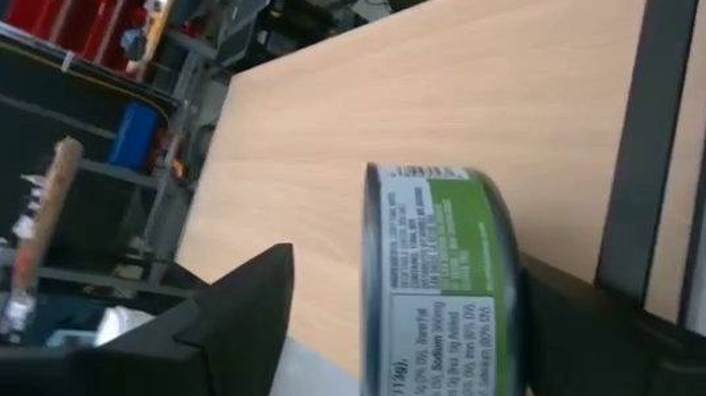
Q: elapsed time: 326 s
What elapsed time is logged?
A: The logged elapsed time is 326 s.
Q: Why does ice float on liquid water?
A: Ice is less dense than liquid water because its molecules sit in a more open crystal structure.
Q: Distance from camera: which is greater, the dark upright post at pixel <656, 107> or the green side label at pixel <444, 295>?
A: dark upright post
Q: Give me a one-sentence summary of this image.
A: A wrist or gripper camera view shows a labelled can between dark gripper fingers over a light wood tabletop, with a cluttered workspace in the background.
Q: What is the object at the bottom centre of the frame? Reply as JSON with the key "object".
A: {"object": "can"}
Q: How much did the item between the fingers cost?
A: I can't tell its price from the photo.
